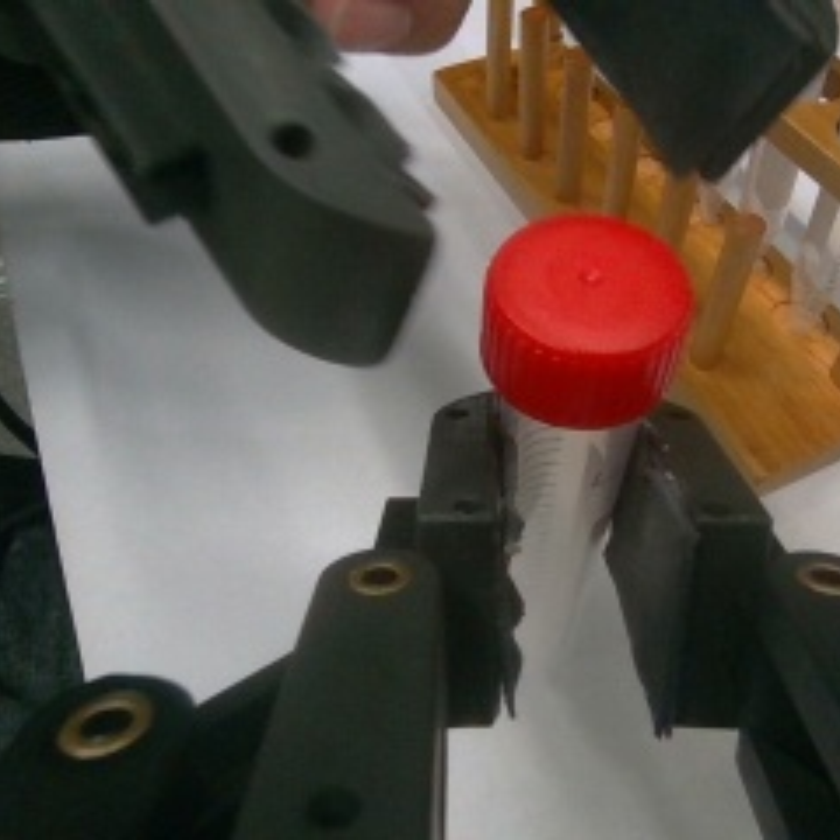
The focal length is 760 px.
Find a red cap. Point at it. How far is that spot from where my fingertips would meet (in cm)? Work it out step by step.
Where the fingertips would meet: at (545, 463), depth ≈ 11.2 cm
Red cap: at (586, 313), depth ≈ 5.9 cm
Forward = object depth − fingertip depth = 5.9 − 11.2 = -5.3 cm
Right of the fingertips ≈ -0.1 cm
Down from the fingertips ≈ -1.5 cm
Total distance = √(forward² + right² + down²) = √((-5.3)² + (-0.1)² + (-1.5)²) = 5.5 cm
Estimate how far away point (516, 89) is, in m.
0.318
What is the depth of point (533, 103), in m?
0.291
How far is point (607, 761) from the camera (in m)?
0.191
